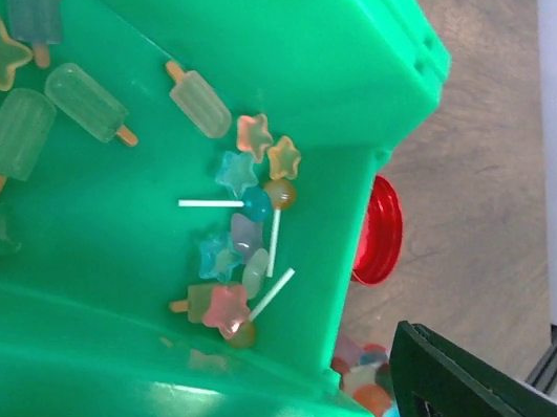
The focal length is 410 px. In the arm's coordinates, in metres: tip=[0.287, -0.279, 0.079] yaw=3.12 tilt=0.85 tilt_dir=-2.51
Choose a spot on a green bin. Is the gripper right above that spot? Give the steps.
Green bin: pixel (314, 37)
Where the gripper would land: (114, 306)
Offset right in the image ≈ 0.036 m
Offset up in the image ≈ 0.087 m
Image right, in the arm's axes = (cos(yaw), sin(yaw)) = (cos(3.12), sin(3.12)) = (-1.000, 0.022)
Image up, in the arm's axes = (-sin(yaw), cos(yaw)) = (-0.022, -1.000)
Move = offset right × image right + offset up × image up = 0.036 × (-1.000, 0.022) + 0.087 × (-0.022, -1.000) = (-0.038, -0.086) m
Goal = tip + move = (0.287, -0.279) + (-0.038, -0.086) = (0.249, -0.365) m
Length of the move = √((-0.038)² + (-0.086)²) = 0.094 m
Lined up (within 0.02 m)? 0.094 ≥ 0.02, so no
